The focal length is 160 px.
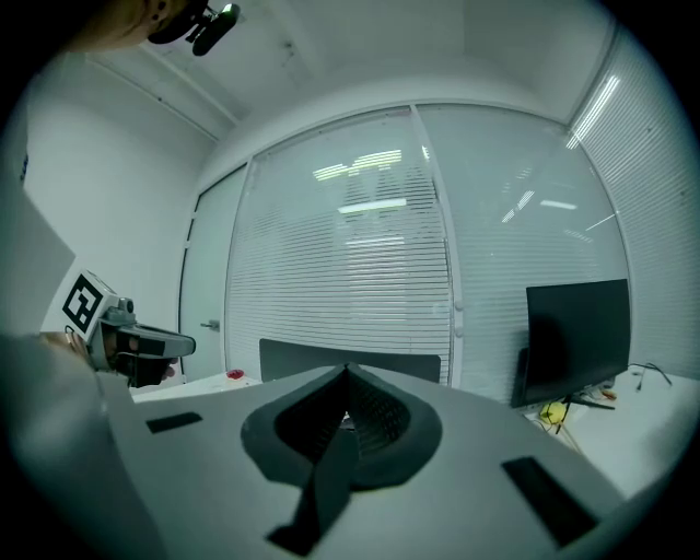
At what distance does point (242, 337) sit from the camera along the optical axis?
832 millimetres

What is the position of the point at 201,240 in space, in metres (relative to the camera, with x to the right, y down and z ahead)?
(-1.304, -0.370, 1.147)

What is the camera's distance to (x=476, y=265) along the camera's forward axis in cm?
52.6

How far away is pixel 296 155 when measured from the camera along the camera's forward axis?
90.5 cm

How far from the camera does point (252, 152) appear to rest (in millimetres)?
1069

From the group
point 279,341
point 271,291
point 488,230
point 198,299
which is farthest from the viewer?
point 198,299

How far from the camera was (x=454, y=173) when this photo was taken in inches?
23.19

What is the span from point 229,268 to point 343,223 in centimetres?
79.6

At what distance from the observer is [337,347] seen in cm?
65.6

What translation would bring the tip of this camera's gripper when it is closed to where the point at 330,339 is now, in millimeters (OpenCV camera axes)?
(-73, 189, 563)

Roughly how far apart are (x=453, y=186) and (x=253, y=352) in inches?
50.28

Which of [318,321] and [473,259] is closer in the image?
[473,259]

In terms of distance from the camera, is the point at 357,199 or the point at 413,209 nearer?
the point at 413,209

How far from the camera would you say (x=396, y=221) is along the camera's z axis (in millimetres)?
653

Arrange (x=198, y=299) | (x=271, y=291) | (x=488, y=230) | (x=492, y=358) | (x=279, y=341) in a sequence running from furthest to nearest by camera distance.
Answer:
(x=198, y=299) > (x=271, y=291) > (x=279, y=341) > (x=488, y=230) > (x=492, y=358)

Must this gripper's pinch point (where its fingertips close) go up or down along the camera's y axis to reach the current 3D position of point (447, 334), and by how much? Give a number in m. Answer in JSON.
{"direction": "down", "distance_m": 0.136}

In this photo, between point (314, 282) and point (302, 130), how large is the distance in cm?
108.8

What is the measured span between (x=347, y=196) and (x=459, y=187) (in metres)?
0.511

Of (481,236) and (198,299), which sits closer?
(481,236)

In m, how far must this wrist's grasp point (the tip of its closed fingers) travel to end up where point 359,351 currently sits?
0.518

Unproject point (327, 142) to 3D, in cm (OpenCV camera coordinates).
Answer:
(-13.8, -86.4, 84.3)

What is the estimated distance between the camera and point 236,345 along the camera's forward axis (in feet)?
2.759

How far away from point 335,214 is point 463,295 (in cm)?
64.0

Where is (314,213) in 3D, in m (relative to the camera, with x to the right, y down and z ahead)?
(-0.177, -0.342, 0.784)

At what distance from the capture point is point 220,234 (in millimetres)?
1040

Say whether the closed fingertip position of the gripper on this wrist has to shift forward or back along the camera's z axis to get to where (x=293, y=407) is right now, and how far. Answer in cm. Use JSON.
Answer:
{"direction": "back", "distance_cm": 5.3}

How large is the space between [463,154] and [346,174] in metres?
0.591
